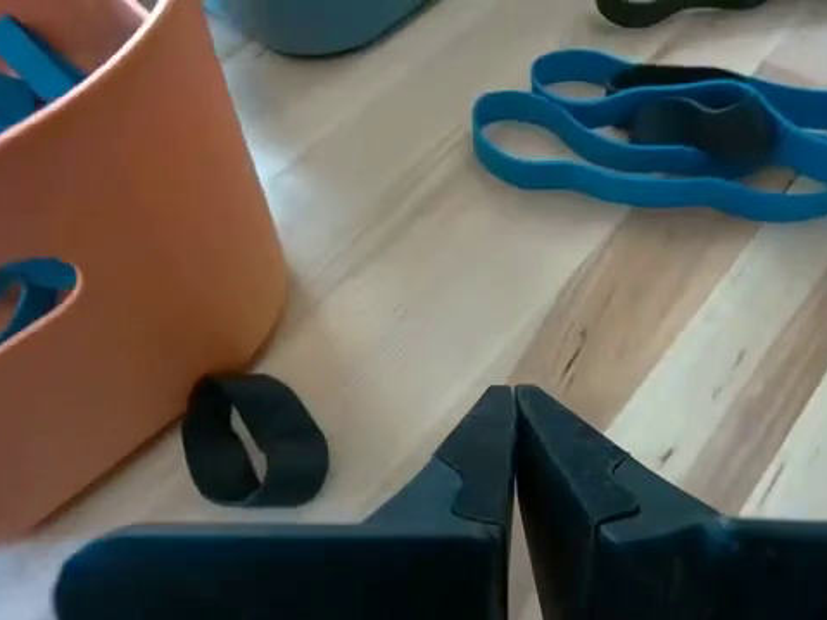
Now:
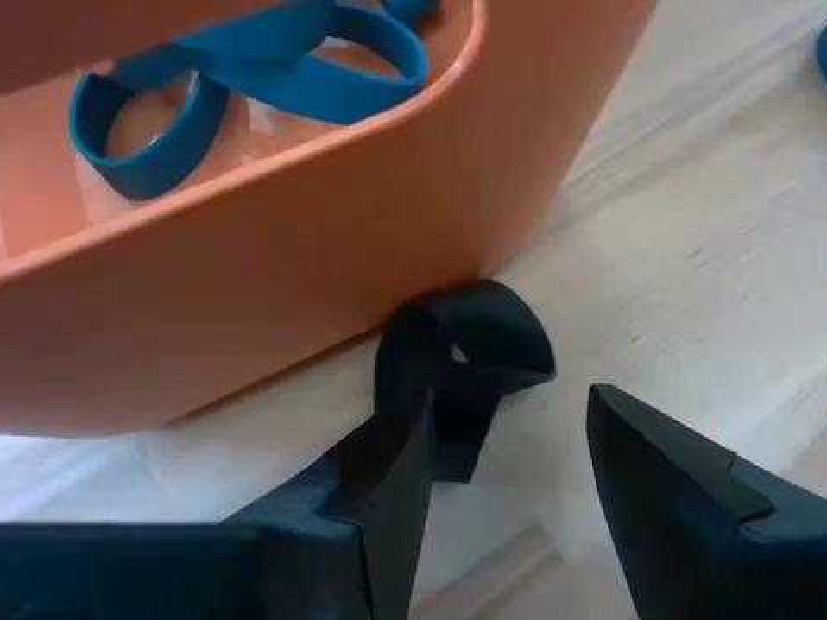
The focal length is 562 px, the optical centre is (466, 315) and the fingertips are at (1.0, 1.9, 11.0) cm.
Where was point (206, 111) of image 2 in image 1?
[39, 303]
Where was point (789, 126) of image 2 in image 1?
[458, 202]
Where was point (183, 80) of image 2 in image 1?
[16, 287]
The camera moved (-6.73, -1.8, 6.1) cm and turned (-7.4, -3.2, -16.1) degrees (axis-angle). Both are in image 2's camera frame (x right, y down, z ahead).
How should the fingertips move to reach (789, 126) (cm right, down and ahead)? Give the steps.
Same point in image 1: (458, 202)
Lens distortion: small
Without the rotation = (458, 202) rotated by (7.4, 3.2, 16.1) degrees = (533, 131)
Shift in x = 533 - 789 = -256 px
Pixels from centre = 533 - 466 = 67 px
Depth = (focal length * move right - pixels from centre * move ahead) / shift = (562 * (-6.73) - 67 * 6.1) / (-256) = (-3782.26 - 408.7) / (-256) = -4190.96 / (-256) = 16.4 cm
Right of the camera ≈ 9.6 cm
Down from the camera ≈ -5.6 cm
Offset = (right, down, depth) - fingertips = (9.6, -5.6, 16.4) - (1.0, 1.9, 11.0) = (8.6, -7.5, 5.4) cm
Would the fingertips close on that exact spot? no
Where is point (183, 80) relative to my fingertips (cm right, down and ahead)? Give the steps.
Same point in image 1: (16, 287)
Lens distortion: small
Without the rotation = (16, 287) rotated by (7.4, 3.2, 16.1) degrees = (88, 98)
Shift in x = 88 - 183 = -95 px
Pixels from centre = 88 - 466 = -378 px
Depth = (focal length * move right - pixels from centre * move ahead) / shift = (562 * (-6.73) - (-378) * 6.1) / (-95) = (-3782.26 - (-2305.8)) / (-95) = -1476.46 / (-95) = 15.5 cm
Right of the camera ≈ -7.9 cm
Down from the camera ≈ -6.6 cm
Offset = (right, down, depth) - fingertips = (-7.9, -6.6, 15.5) - (1.0, 1.9, 11.0) = (-8.9, -8.5, 4.5) cm
Would the fingertips close on that exact spot? no
